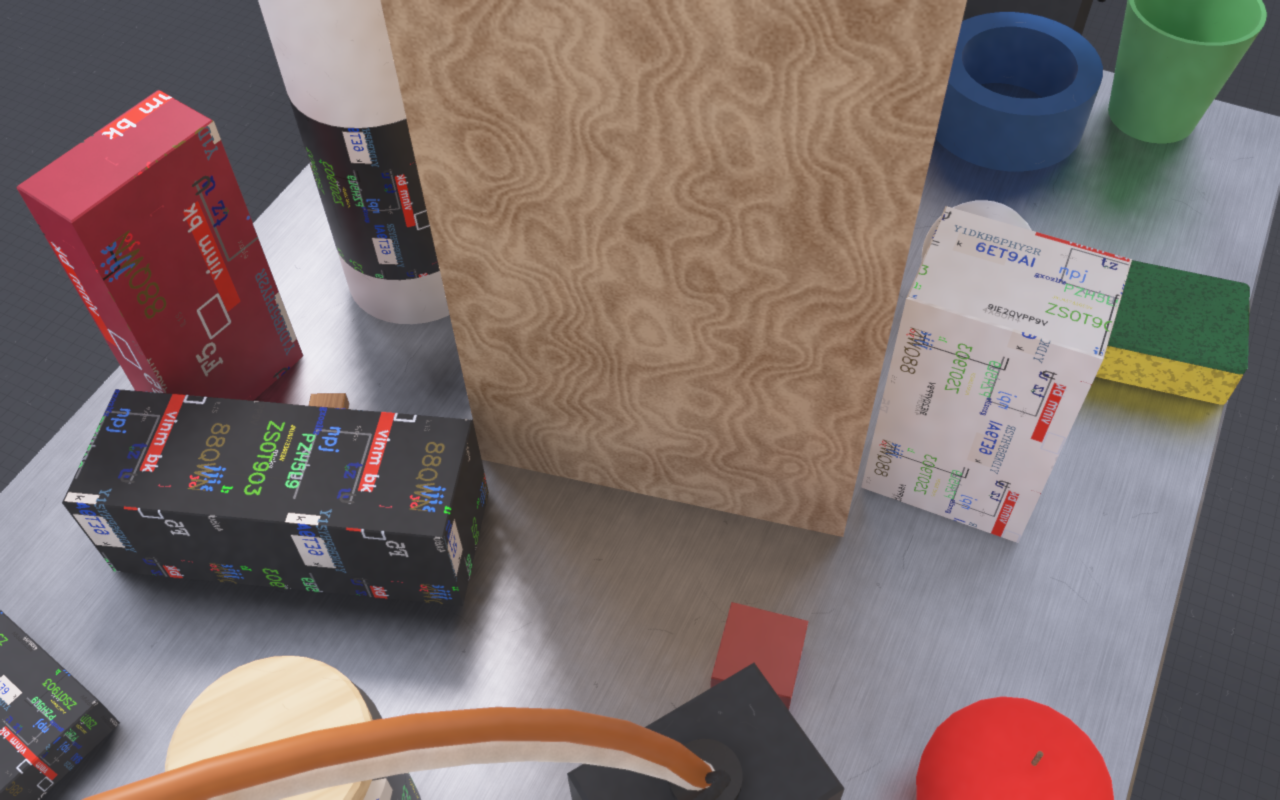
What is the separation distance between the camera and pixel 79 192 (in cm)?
55.4

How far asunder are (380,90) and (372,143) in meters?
0.034

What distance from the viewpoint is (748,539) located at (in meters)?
0.648

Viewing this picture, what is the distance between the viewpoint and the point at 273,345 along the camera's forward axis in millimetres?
700

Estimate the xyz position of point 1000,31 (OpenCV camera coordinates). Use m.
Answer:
(0.248, -0.254, 0.833)

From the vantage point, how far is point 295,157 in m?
1.742

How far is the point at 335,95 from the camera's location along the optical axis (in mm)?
602

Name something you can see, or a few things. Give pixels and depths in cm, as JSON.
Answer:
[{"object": "sponge", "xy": [1179, 333], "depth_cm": 68.2}, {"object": "cup", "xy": [1176, 68], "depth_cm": 76.9}]

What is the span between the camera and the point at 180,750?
1.514 feet

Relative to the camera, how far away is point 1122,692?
0.593m

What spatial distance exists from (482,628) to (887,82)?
348 millimetres

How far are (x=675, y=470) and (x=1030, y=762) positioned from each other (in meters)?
0.230

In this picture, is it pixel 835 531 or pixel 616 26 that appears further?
pixel 835 531

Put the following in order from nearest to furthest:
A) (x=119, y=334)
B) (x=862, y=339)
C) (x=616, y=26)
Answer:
(x=616, y=26)
(x=862, y=339)
(x=119, y=334)

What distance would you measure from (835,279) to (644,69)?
120mm

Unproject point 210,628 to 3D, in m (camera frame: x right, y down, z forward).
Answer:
(-0.221, 0.118, 0.622)

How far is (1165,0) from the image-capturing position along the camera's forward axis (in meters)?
0.812

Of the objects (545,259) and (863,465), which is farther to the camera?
(863,465)
